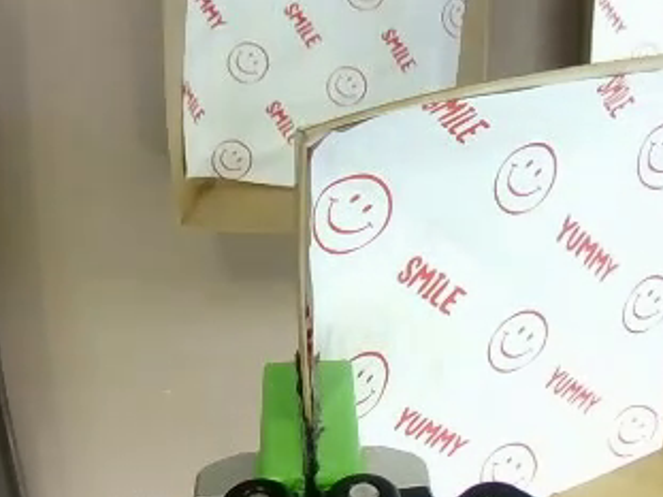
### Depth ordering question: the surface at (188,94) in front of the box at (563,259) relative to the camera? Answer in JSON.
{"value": false}

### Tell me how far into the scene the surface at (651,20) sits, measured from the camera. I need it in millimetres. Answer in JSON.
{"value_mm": 350}

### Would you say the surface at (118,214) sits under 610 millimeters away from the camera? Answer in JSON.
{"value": true}

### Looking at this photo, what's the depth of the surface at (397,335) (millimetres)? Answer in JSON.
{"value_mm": 160}

